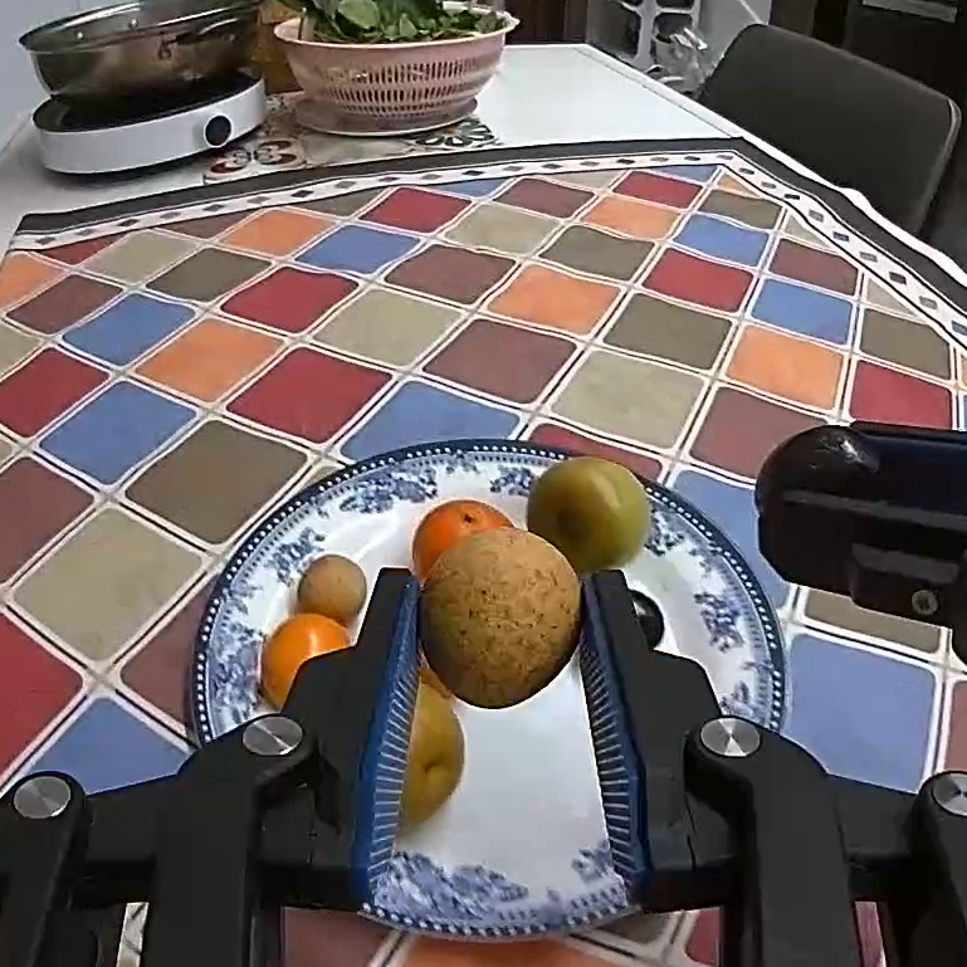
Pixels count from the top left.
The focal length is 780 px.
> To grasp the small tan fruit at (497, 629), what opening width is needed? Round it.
1 inch
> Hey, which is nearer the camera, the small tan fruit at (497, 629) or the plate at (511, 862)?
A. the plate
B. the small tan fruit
B
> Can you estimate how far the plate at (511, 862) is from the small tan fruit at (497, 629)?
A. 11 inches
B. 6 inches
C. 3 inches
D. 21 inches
B
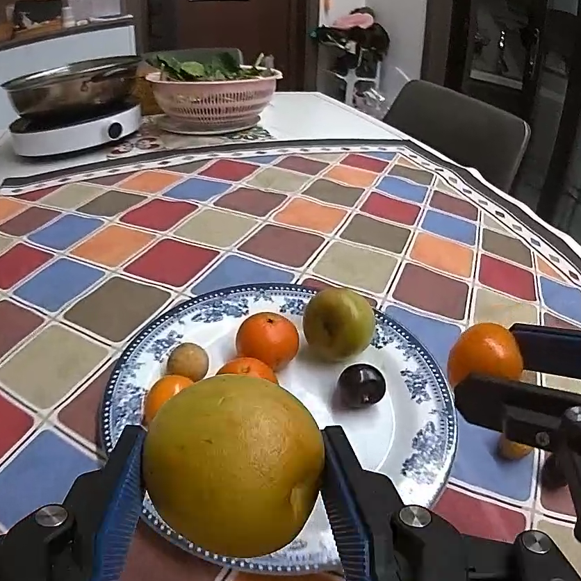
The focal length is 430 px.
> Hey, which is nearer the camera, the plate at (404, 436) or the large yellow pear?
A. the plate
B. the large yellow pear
B
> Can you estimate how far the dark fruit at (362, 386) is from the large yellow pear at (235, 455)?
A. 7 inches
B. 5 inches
A
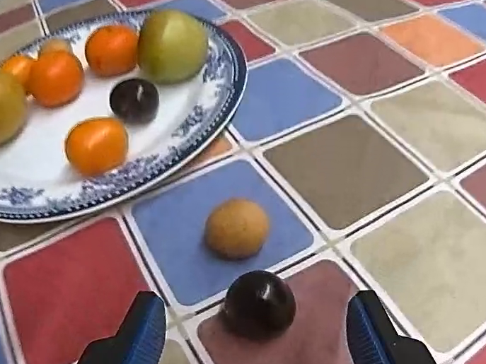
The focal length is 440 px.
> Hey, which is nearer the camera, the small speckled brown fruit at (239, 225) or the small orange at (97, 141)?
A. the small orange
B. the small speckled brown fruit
B
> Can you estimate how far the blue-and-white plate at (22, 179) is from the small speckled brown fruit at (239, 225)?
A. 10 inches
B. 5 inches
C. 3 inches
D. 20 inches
B
